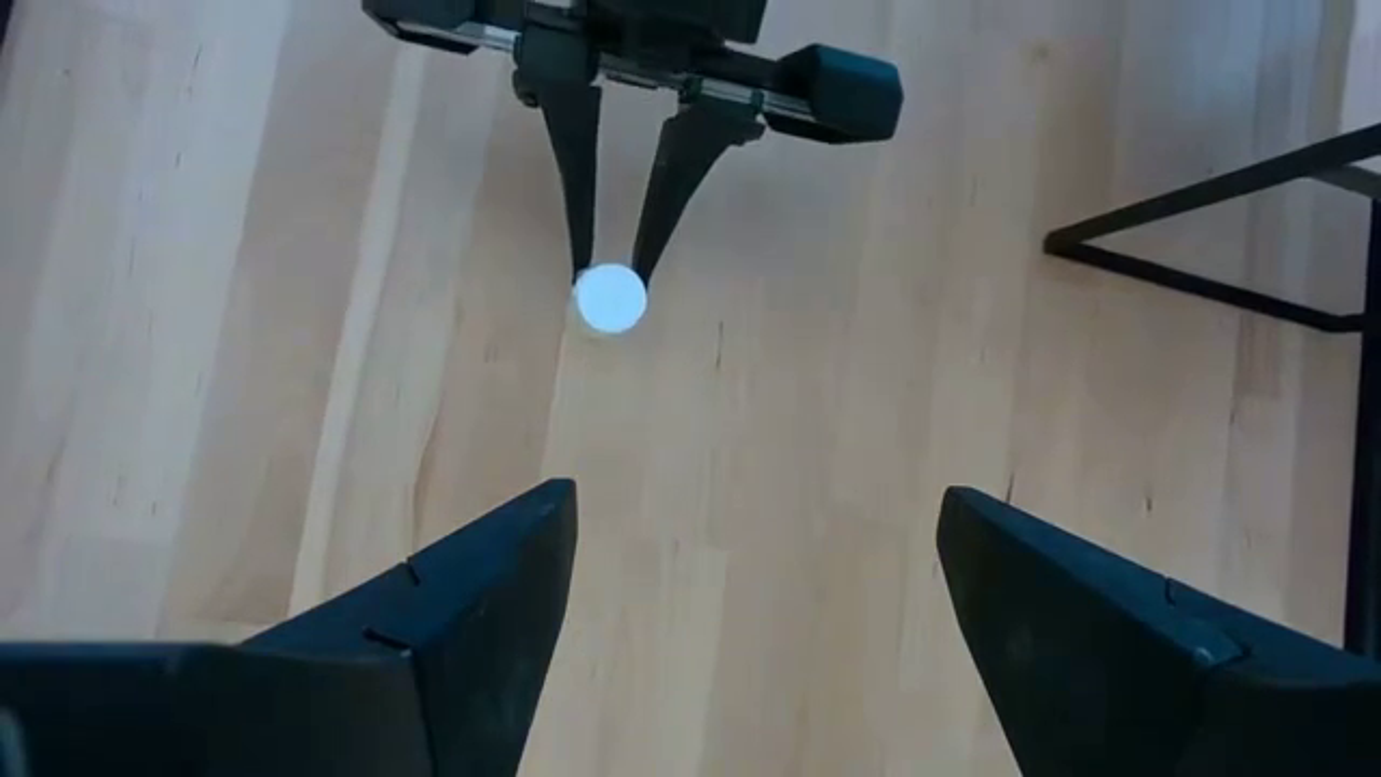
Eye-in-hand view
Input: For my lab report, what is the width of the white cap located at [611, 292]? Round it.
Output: Something like 3 centimeters.
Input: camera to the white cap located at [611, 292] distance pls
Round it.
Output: Somewhere near 27 centimeters.
